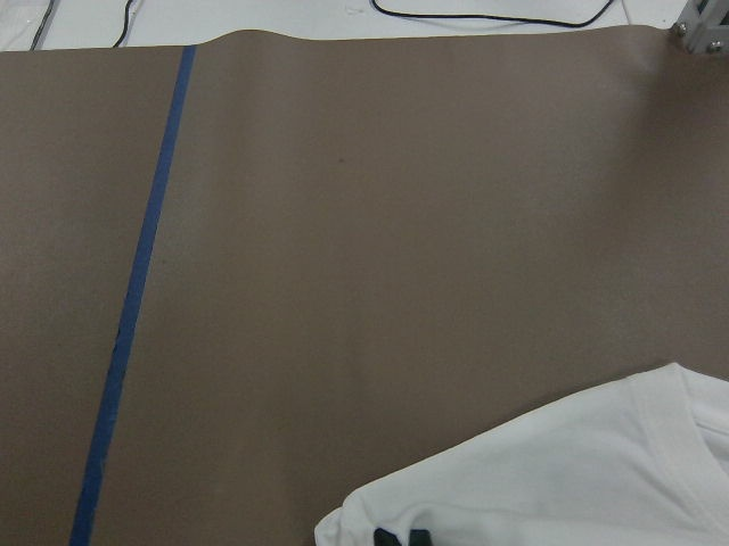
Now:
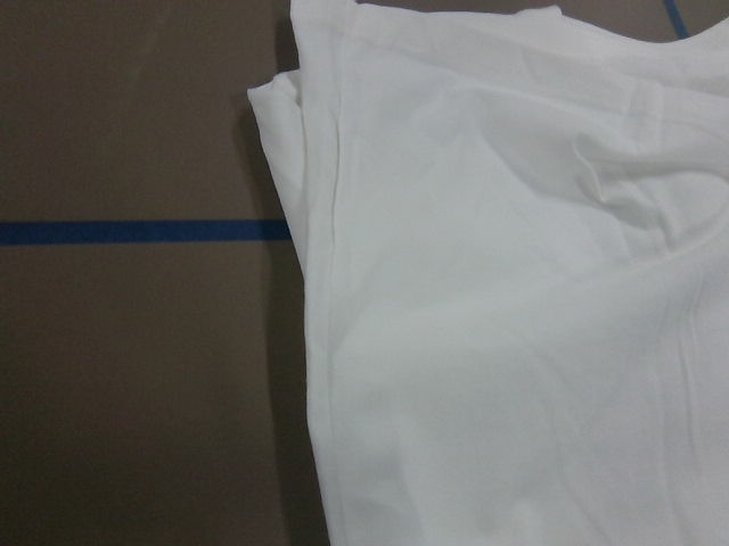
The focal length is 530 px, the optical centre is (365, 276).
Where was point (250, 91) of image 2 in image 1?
[319, 521]
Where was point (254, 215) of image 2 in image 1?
out of view
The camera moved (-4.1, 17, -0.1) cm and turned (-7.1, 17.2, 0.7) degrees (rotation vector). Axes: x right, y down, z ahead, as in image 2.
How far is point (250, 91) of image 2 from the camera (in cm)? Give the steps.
Match in image 1: (319, 521)
Lens distortion: small
With the camera's turn undone = (319, 521) rotated by (7.1, -17.2, -0.7) degrees = (158, 461)
Disparity in y = 461 - 91 = 370 px
Pixels from centre = 461 - 276 = 185 px
Depth = (focal length * move down - pixels from centre * move ahead) / disparity = (530 * 17 - 185 * (-0.1)) / 370 = (9010 - (-18.5)) / 370 = 9028.5 / 370 = 24.4 cm
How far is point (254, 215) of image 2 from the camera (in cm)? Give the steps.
Match in image 1: out of view, so can't triangulate
Depth ≈ 23.0 cm
